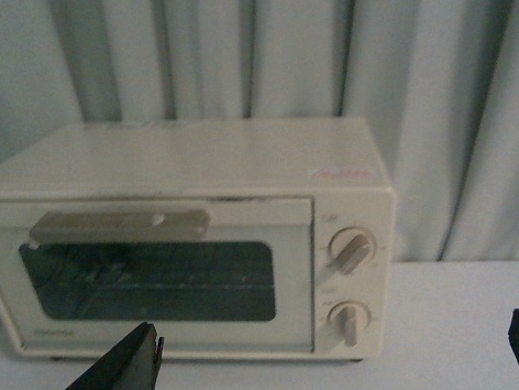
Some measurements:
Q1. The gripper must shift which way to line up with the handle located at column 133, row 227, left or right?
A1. Pretty sure it's left.

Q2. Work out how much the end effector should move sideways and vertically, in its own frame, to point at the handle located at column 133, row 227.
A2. Go 117 millimeters to the left and 92 millimeters down.

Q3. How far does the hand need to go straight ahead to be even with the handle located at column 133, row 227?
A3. 204 millimeters ahead.

